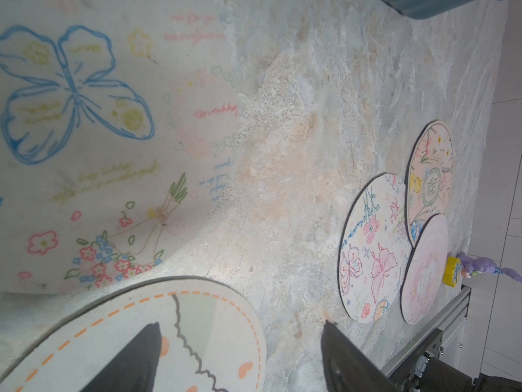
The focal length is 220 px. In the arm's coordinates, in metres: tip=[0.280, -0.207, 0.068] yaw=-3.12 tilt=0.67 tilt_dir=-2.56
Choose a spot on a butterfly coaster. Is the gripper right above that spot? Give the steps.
Butterfly coaster: at (72, 135)
Going straight down, the gripper lands at: (196, 275)
Error right in the image ≈ -0.056 m
Error up in the image ≈ 0.078 m
Image right, in the arm's axes = (cos(yaw), sin(yaw)) = (cos(-3.12), sin(-3.12)) = (-1.000, -0.022)
Image up, in the arm's axes = (-sin(yaw), cos(yaw)) = (0.022, -1.000)
Move = error right * image right + error up * image up = -0.056 * (-1.000, -0.022) + 0.078 * (0.022, -1.000) = (0.058, -0.077) m
Target = tip + move = (0.280, -0.207) + (0.058, -0.077) = (0.338, -0.284) m
Length of the move = sqrt(0.058^2 + (-0.077)^2) = 0.096 m
Lined up (within 0.02 m)? 0.096 >= 0.02, so no
